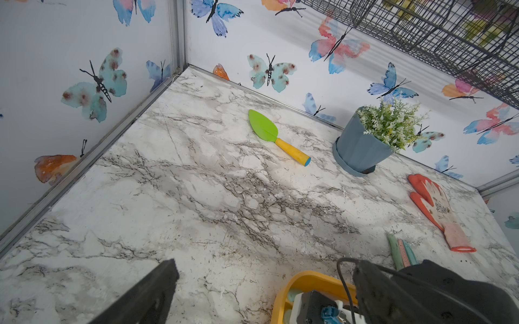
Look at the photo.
Can you confirm the yellow handle near (x=300, y=157) lies to the right of the end effector? (yes/no) Answer: Yes.
Along the direction of approach, how far does the yellow handle near (x=300, y=157) lie ahead of the tips? Reply in plain English. Answer: In the gripper's forward direction, the gap from the tips to the yellow handle near (x=300, y=157) measures 34.4 centimetres.
